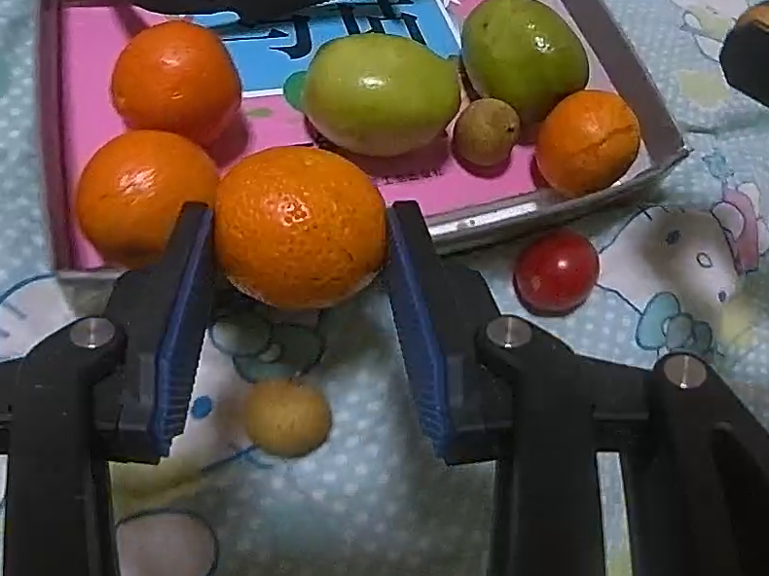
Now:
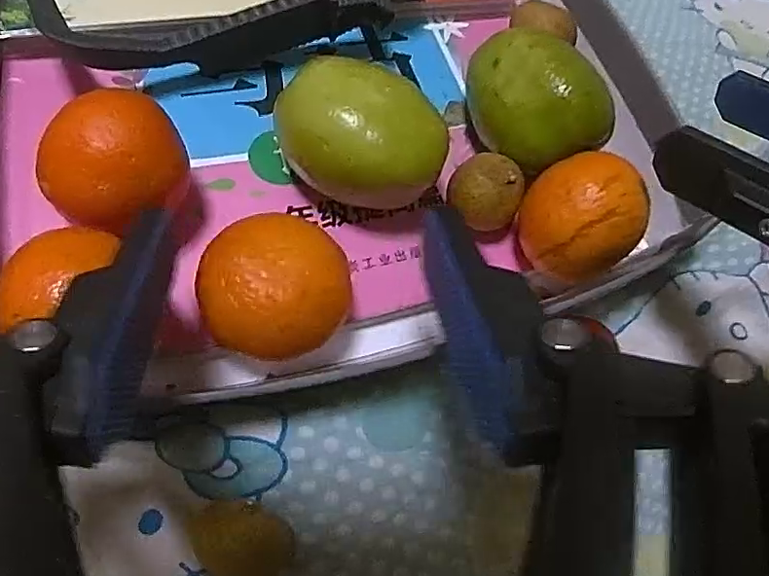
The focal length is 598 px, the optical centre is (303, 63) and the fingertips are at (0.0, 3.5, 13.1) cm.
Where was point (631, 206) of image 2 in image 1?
[631, 129]
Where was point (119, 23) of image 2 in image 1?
out of view
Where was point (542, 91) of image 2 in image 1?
[523, 48]
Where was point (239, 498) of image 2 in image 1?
[283, 378]
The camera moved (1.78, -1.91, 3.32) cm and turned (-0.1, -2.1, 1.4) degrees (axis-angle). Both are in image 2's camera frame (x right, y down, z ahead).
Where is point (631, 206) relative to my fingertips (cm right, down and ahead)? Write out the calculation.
Same point in image 1: (631, 129)
Lens distortion: too large to triangulate
Depth: about 14.7 cm
Right of the camera: about 9.2 cm
Down from the camera: about 4.0 cm
From the fingertips = (right, down, depth) - fingertips = (9.2, 4.0, 14.7) - (0.0, 3.5, 13.1) = (9.2, 0.5, 1.6) cm
Would the fingertips close on that exact spot? no
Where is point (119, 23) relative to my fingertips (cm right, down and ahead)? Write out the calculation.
Same point in image 1: out of view, so can't triangulate
Depth: about 19.3 cm
Right of the camera: about -6.2 cm
Down from the camera: about -1.3 cm
From the fingertips = (right, down, depth) - fingertips = (-6.2, -1.3, 19.3) - (0.0, 3.5, 13.1) = (-6.2, -4.8, 6.2) cm
Would the fingertips close on that exact spot? no
